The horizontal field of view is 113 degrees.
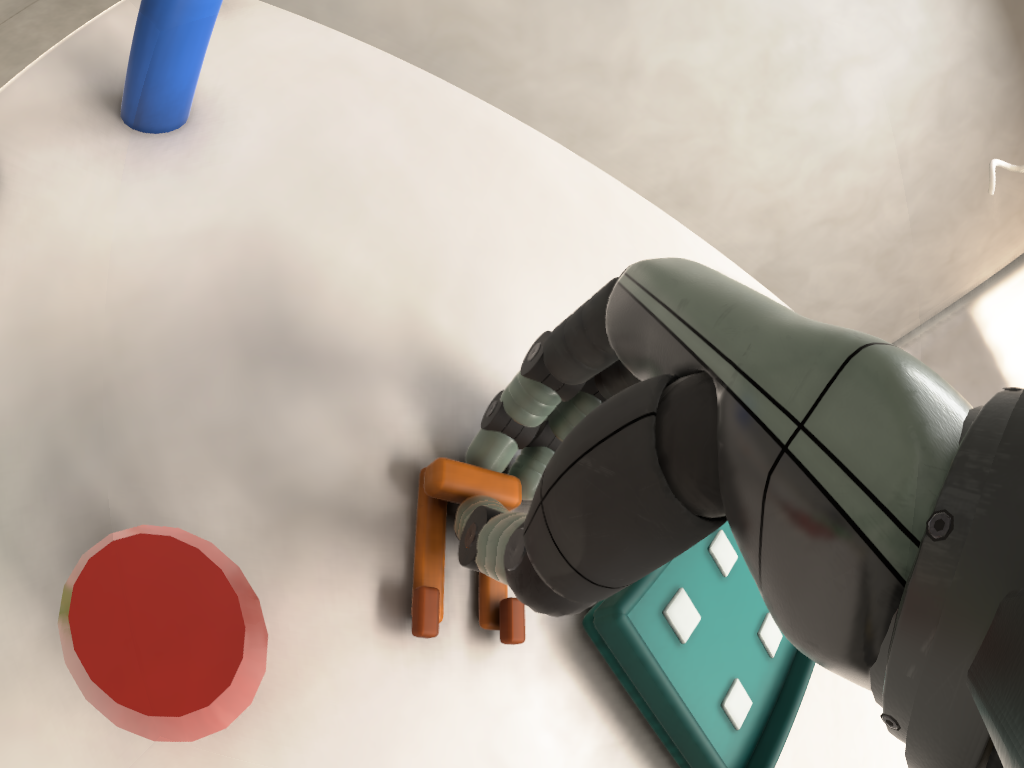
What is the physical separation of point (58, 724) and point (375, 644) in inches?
4.39

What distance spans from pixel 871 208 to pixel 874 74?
102.6 centimetres

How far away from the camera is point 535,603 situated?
0.120 meters

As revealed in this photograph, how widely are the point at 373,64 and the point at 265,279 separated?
0.248 m

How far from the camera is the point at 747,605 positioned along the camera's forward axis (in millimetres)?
269

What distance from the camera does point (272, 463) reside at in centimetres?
17.0

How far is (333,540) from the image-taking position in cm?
17.0

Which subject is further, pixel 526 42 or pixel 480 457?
pixel 526 42

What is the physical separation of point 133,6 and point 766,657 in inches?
23.47

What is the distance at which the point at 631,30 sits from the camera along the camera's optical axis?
194.8cm

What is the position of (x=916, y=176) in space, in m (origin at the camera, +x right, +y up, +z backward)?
(2.631, 1.350, -2.484)

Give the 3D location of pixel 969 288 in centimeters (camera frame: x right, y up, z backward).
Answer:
(409.2, 85.4, -334.0)

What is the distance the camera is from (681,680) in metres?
0.213

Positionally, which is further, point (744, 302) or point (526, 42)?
point (526, 42)

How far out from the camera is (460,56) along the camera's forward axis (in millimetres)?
2055

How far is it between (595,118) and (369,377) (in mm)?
2568

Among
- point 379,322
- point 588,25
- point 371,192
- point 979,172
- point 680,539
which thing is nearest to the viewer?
point 680,539

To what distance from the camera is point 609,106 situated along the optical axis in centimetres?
229.8

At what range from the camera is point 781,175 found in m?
2.605

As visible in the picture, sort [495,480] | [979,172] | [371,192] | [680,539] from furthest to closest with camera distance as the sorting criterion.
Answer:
1. [979,172]
2. [371,192]
3. [495,480]
4. [680,539]

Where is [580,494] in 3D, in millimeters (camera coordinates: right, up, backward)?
(14, -22, -101)

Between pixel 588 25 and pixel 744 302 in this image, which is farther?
pixel 588 25

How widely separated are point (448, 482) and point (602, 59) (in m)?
2.485
